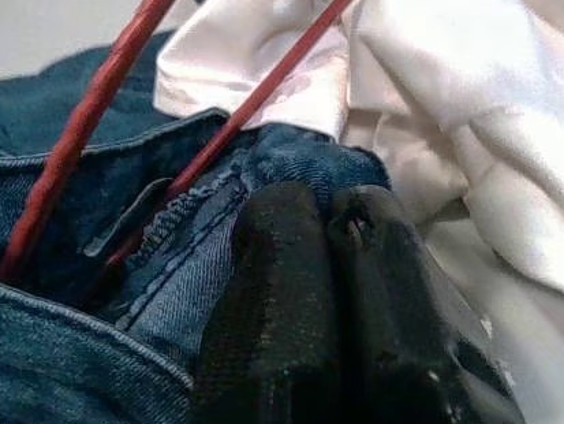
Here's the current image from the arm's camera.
Operator: Hey, which is nearer the camera, the spot at pixel (178, 406) or the spot at pixel (486, 214)? Answer in a sentence.
Robot: In the depth comparison of the spot at pixel (178, 406) and the spot at pixel (486, 214), the closer one is the spot at pixel (178, 406).
Operator: depth of the spot at pixel (273, 34)
Answer in a sentence.
Robot: The distance from the camera to the spot at pixel (273, 34) is 0.181 m.
Operator: What distance separates the spot at pixel (178, 406) from the spot at pixel (126, 178)? Answer in a sentence.
Robot: The vector from the spot at pixel (178, 406) to the spot at pixel (126, 178) has a length of 0.072 m.
Operator: Checking: how far is the spot at pixel (22, 249) from my camera right now? Answer in a sentence.
Robot: The range from the camera to the spot at pixel (22, 249) is 0.114 m.
